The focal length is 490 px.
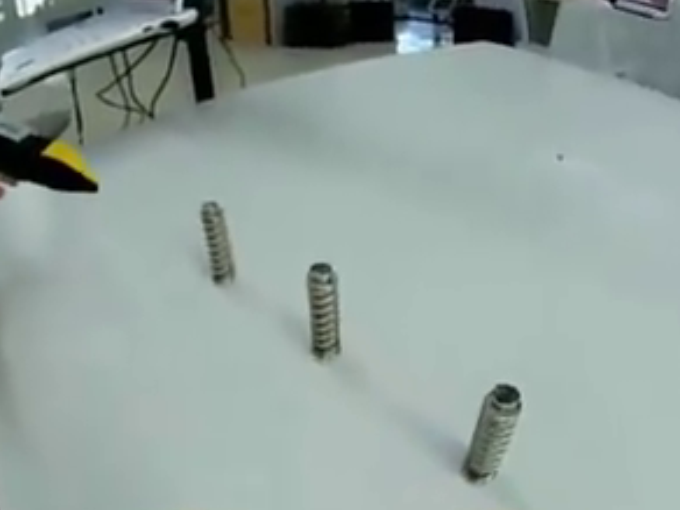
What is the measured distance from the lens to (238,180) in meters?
0.48

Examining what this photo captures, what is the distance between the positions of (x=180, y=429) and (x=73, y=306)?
0.15 m

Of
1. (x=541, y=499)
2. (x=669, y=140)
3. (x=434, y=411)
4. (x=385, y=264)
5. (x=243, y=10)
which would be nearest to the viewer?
(x=541, y=499)

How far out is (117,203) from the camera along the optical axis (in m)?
0.45

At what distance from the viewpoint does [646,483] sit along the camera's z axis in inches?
7.52

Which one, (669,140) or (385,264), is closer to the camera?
(385,264)

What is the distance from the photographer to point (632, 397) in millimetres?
238

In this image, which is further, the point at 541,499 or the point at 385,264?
the point at 385,264

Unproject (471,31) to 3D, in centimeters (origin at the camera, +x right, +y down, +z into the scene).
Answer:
(129.7, -223.7, 441.8)

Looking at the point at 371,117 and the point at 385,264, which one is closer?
the point at 385,264

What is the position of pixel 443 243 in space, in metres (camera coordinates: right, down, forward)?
(0.079, -0.010, 0.371)

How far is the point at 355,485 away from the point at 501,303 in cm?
16.2

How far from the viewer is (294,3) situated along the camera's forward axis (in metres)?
4.63

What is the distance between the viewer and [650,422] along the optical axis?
22.2cm

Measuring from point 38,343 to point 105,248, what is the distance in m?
0.12

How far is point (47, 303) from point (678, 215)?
0.58m

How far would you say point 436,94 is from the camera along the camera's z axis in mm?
728

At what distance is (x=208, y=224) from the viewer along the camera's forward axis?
0.31 meters

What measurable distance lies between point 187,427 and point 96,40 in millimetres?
514

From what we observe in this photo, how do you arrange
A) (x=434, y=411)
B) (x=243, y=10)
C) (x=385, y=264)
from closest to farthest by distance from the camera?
(x=434, y=411), (x=385, y=264), (x=243, y=10)

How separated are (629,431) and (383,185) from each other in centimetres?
30.9

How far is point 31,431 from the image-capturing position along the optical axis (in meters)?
0.23

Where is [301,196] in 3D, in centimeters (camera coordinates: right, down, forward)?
(-3.4, -5.3, 44.3)
